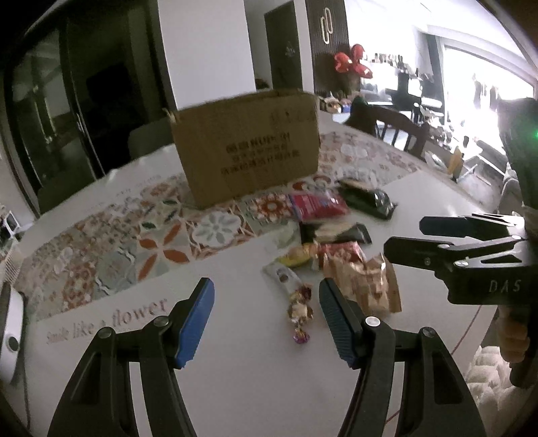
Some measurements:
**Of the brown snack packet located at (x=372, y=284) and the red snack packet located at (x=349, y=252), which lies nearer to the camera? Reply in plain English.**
The brown snack packet is the nearer one.

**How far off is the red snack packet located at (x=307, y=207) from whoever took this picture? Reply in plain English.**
Its depth is about 10.8 inches.

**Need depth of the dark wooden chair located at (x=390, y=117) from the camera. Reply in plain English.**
Around 22.7 inches.

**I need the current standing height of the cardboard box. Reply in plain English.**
I'd say 5.9 inches.

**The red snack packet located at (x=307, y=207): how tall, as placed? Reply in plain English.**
I'd say 0.9 inches.

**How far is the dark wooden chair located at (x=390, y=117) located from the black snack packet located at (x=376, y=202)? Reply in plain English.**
22.0 inches or so.

